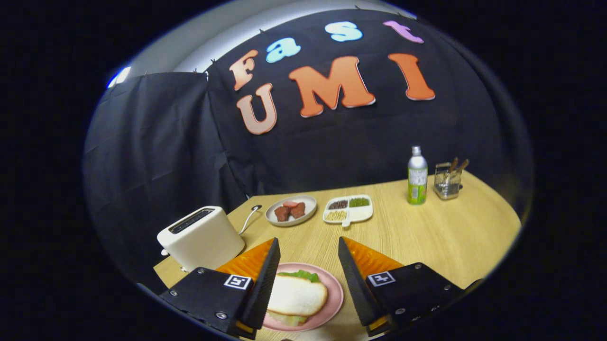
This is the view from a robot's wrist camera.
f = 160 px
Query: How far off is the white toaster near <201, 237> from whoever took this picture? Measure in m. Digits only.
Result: 0.270
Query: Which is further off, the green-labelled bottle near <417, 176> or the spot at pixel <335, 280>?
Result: green-labelled bottle near <417, 176>
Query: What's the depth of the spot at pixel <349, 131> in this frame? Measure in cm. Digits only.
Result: 66.3
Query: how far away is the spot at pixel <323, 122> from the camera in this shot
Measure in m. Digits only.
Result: 0.693
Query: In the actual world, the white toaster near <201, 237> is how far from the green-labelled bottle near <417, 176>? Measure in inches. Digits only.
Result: 22.6
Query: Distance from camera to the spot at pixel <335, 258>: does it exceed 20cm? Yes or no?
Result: yes
